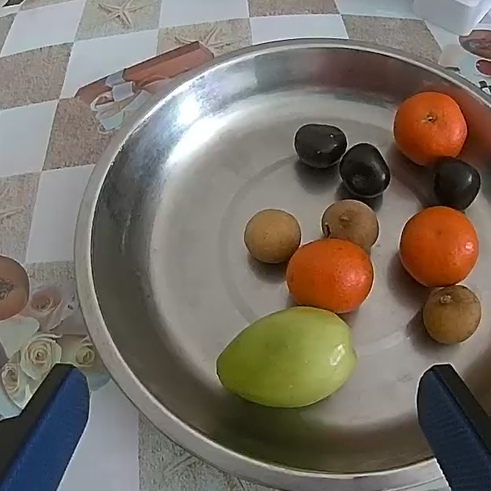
Someone wants to drag the metal dish seen at x=171, y=284 to the green mango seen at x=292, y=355. Do they drag it right or left in the picture? -> right
With an aperture of 2.2 centimetres, is the gripper too narrow for the green mango? Answer yes or no. -> yes
